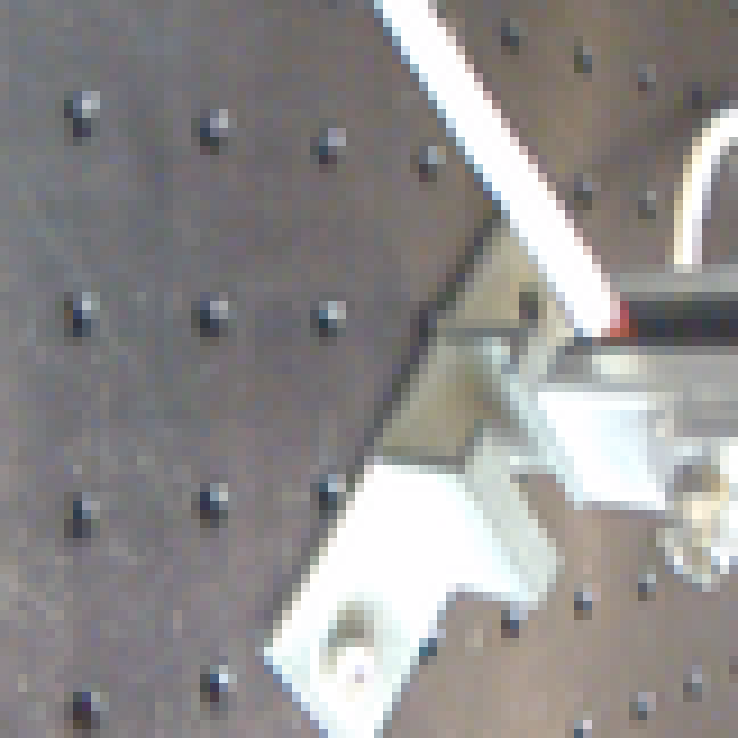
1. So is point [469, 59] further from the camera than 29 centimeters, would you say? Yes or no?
no
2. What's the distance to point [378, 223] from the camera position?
18.4 centimeters
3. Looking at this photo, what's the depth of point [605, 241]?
22.6 centimeters
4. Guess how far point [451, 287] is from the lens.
19.5 centimeters
